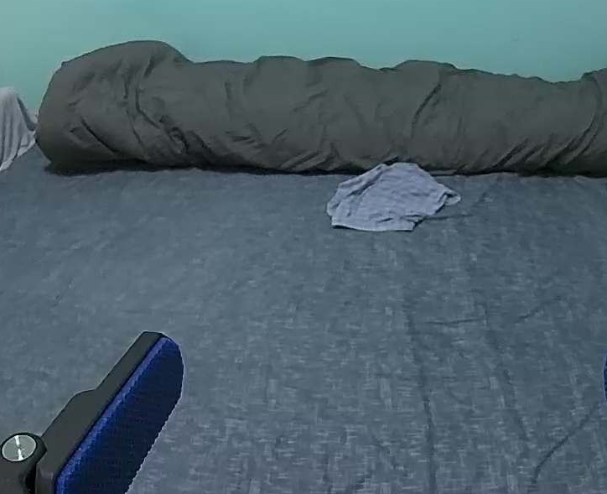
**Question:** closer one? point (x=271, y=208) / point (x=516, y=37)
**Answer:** point (x=271, y=208)

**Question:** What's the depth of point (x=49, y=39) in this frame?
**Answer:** approximately 1225 mm

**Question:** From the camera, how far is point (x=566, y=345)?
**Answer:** approximately 615 mm

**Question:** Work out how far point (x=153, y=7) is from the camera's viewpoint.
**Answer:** approximately 1164 mm

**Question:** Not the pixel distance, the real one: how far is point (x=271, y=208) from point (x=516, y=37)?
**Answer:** approximately 729 mm

